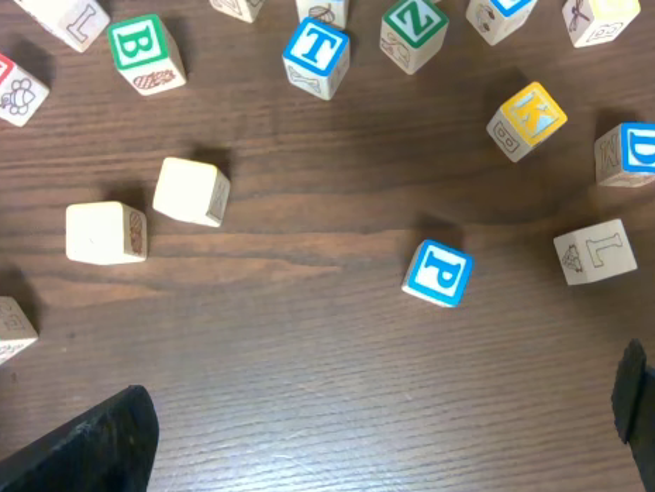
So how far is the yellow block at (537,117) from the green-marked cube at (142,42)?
23.2 cm.
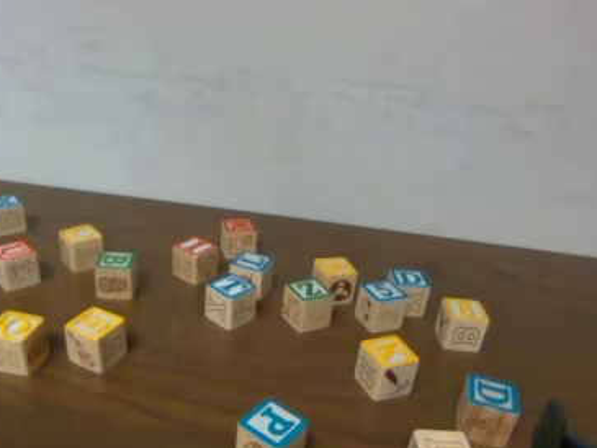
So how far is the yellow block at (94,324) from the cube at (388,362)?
20.0 cm.
